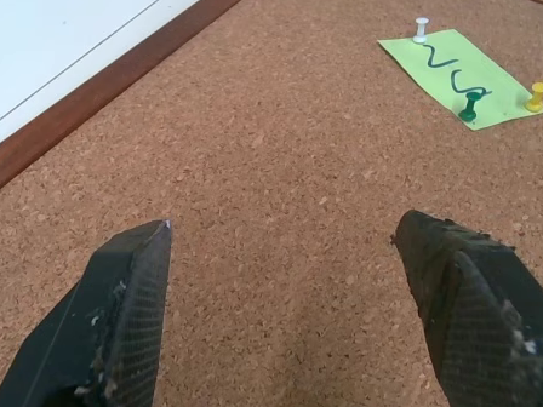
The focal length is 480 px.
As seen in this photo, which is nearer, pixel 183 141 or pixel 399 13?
pixel 183 141

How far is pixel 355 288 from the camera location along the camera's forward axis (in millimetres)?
170

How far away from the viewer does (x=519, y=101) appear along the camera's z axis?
0.246 metres

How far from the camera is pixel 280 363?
0.151 meters

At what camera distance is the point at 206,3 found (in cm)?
27.7

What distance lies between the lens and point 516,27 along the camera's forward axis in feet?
0.967

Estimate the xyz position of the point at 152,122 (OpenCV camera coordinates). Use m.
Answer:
(-0.054, -0.036, 0.213)

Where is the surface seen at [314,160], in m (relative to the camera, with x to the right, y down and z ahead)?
(0.018, -0.019, 0.207)

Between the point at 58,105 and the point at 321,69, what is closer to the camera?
the point at 58,105

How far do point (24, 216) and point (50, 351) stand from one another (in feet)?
0.430

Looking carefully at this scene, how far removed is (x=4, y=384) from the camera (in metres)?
0.060

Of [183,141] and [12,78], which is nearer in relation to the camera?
[183,141]

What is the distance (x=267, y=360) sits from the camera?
0.496 ft

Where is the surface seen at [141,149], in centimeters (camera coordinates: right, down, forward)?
(-5.6, -2.3, 20.2)

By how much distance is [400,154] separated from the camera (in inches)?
8.44

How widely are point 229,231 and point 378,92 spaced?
4.47 inches

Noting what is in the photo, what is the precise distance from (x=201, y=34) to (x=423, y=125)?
0.128 metres

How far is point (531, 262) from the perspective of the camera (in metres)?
0.184

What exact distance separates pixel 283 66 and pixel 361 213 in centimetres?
9.9

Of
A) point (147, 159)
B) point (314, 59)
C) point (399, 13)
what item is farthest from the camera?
point (399, 13)

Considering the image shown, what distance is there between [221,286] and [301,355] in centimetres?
3.5

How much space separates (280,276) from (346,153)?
70mm

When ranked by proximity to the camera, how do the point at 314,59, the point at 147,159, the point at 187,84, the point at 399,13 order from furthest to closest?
the point at 399,13
the point at 314,59
the point at 187,84
the point at 147,159
